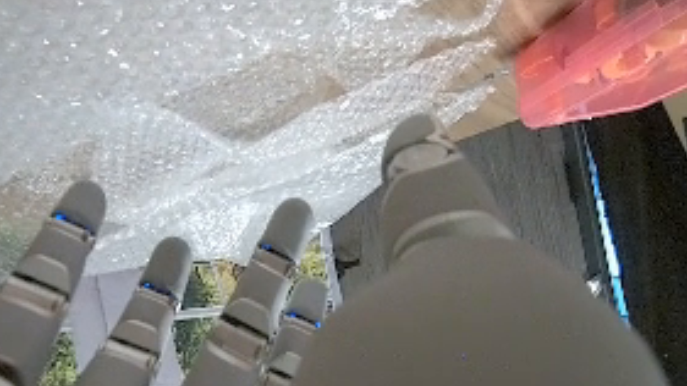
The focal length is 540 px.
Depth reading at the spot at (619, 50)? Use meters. Maybe 0.382 m.
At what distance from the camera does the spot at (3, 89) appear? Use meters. Roughly 0.236 m from the viewpoint.
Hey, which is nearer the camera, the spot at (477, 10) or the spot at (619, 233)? Pretty sure it's the spot at (477, 10).
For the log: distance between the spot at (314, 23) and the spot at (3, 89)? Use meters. I'd say 0.149 m.
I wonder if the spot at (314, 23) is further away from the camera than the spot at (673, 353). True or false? false
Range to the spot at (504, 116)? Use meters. About 0.680 m from the camera.
